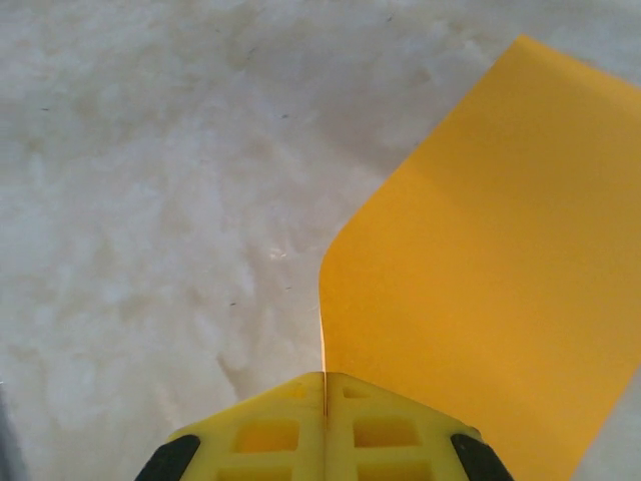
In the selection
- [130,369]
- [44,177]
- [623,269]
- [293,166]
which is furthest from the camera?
[44,177]

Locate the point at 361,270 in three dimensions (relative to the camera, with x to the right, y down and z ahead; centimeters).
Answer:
(1.6, 1.0, 15.4)

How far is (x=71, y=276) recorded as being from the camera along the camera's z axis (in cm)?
18.8

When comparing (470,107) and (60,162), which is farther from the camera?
(60,162)

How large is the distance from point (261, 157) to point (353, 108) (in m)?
0.05

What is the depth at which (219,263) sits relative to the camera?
173 mm

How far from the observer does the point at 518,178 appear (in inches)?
6.07

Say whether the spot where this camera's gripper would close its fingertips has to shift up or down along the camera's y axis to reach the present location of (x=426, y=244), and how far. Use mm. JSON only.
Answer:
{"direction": "up", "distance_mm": 36}

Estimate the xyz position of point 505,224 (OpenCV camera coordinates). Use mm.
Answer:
(69, -7, 147)

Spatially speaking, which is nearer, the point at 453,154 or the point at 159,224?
the point at 453,154

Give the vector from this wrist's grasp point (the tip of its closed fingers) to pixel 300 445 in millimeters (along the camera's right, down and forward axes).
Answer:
(-4, -4, -32)

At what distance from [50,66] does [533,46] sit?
30.4 cm

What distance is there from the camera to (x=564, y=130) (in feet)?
0.52

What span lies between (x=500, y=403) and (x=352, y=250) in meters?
0.07

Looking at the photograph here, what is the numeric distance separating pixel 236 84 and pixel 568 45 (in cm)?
16.8

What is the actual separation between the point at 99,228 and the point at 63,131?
86 millimetres

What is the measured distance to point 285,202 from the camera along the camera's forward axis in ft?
0.59

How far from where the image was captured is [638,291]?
0.13 m

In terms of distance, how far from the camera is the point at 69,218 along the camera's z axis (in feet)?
0.67

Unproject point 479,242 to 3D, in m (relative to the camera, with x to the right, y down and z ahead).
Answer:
(0.059, -0.001, 0.146)

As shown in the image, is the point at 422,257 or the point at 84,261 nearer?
the point at 422,257

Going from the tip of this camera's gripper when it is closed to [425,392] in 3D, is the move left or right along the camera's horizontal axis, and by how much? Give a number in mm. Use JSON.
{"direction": "right", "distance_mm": 34}

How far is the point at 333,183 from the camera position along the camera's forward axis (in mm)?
178

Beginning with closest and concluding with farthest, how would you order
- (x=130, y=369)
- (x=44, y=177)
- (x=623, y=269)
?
1. (x=623, y=269)
2. (x=130, y=369)
3. (x=44, y=177)

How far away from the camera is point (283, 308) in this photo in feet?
0.52

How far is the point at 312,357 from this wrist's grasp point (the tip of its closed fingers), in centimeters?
5.4

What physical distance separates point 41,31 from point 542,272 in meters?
0.37
